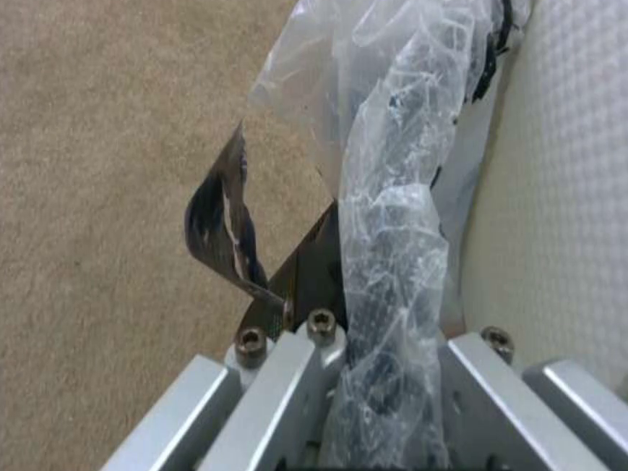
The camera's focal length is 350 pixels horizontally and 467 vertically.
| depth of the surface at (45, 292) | 36 centimetres |
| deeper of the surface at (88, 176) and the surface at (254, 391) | The surface at (88, 176) |
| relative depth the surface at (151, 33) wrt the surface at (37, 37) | 7 centimetres |
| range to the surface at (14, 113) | 41 centimetres |
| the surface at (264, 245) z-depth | 47 centimetres |
